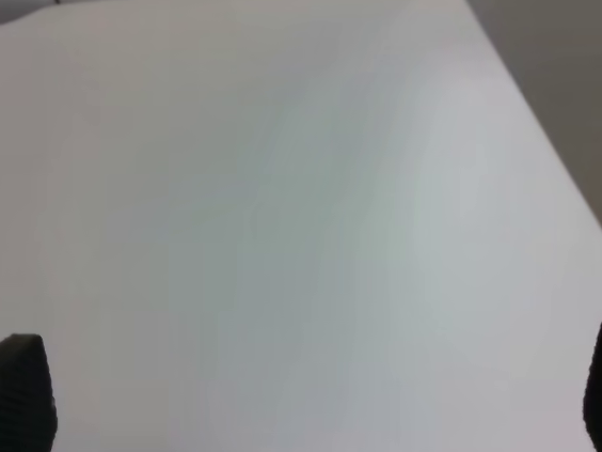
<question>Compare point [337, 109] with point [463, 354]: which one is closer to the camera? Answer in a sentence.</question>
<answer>Point [463, 354] is closer.</answer>
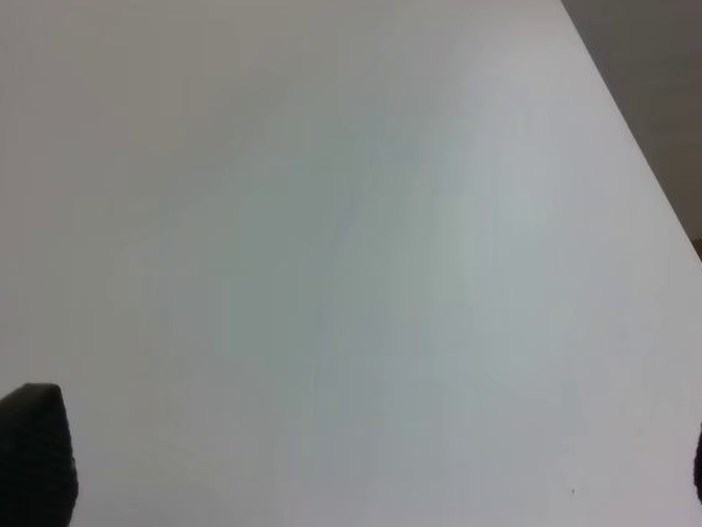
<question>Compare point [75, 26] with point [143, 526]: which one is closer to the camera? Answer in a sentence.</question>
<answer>Point [143, 526] is closer.</answer>
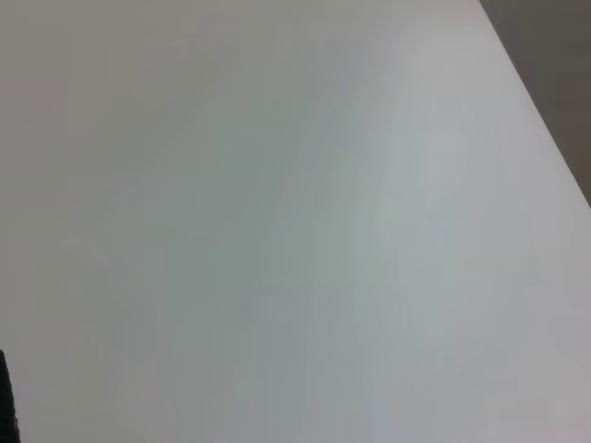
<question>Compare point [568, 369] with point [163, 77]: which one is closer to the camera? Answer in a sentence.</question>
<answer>Point [568, 369] is closer.</answer>
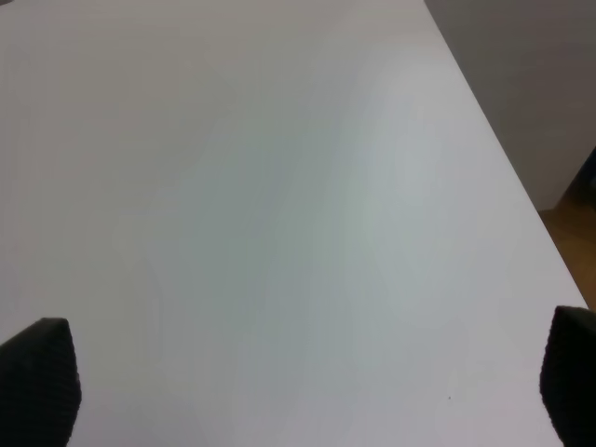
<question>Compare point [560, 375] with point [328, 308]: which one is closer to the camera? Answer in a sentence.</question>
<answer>Point [560, 375] is closer.</answer>
